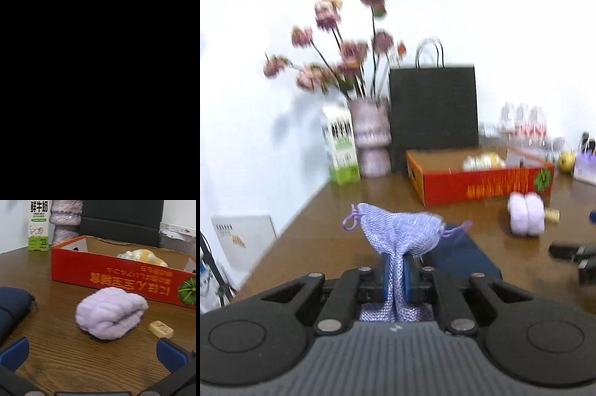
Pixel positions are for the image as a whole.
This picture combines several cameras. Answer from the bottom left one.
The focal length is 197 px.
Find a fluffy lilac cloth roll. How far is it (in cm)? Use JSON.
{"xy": [110, 313], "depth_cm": 22.0}
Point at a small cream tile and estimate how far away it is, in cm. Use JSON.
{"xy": [161, 329], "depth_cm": 25.6}
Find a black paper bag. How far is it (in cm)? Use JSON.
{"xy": [123, 202], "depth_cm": 53.8}
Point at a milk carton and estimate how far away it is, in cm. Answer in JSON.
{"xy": [39, 218], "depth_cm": 61.1}
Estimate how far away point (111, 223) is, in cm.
57.2
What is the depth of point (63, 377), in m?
0.179
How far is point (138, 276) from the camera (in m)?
0.353
